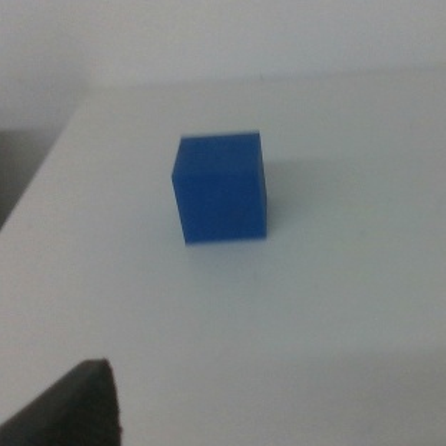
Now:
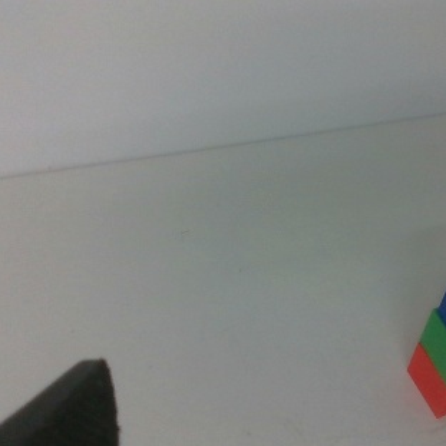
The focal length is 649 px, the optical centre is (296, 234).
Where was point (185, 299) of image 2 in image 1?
[406, 172]
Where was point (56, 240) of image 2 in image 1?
[255, 119]
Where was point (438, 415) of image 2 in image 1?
out of view
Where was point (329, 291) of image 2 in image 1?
out of view
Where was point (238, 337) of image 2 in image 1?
out of view
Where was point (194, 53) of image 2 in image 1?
out of view
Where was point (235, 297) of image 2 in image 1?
out of view
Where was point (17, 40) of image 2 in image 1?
out of view
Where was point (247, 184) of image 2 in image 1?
out of view
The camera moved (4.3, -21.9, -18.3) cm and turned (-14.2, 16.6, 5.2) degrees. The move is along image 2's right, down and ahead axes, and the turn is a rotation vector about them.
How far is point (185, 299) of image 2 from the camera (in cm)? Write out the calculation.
In image 1: (406, 172)
Lens distortion: small
Corrected for the turn = (406, 172) rotated by (14.2, -16.6, -5.2) degrees = (203, 0)
Disparity in y = 0 - 299 = -299 px
Pixels from centre = 0 - 234 = -234 px
Depth = (focal length * move down - pixels from centre * move ahead) / disparity = (649 * (-21.9) - (-234) * (-18.3)) / (-299) = (-14213.1 - 4282.2) / (-299) = -18495.3 / (-299) = 61.9 cm
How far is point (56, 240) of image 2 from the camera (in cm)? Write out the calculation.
In image 1: (255, 119)
Lens distortion: small
Corrected for the turn = (255, 119) rotated by (14.2, -16.6, -5.2) degrees = (24, -60)
Disparity in y = -60 - 240 = -300 px
Pixels from centre = -60 - 234 = -294 px
Depth = (focal length * move down - pixels from centre * move ahead) / disparity = (649 * (-21.9) - (-294) * (-18.3)) / (-300) = (-14213.1 - 5380.2) / (-300) = -19593.3 / (-300) = 65.3 cm
